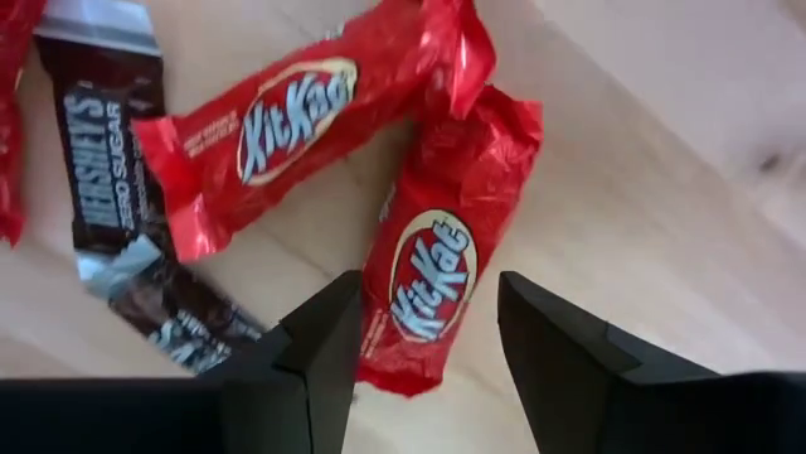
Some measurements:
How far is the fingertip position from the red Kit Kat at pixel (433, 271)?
0.5 inches.
